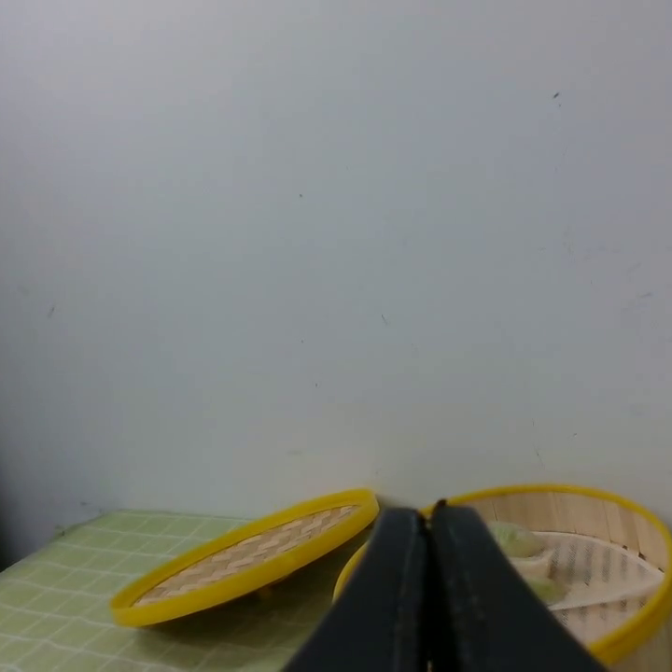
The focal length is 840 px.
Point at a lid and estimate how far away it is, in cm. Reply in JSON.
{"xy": [234, 553], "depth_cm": 90.3}
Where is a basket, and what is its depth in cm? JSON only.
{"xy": [603, 558], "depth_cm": 69.9}
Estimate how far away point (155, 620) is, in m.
0.700
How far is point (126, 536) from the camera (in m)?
1.029
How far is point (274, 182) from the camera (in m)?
0.815
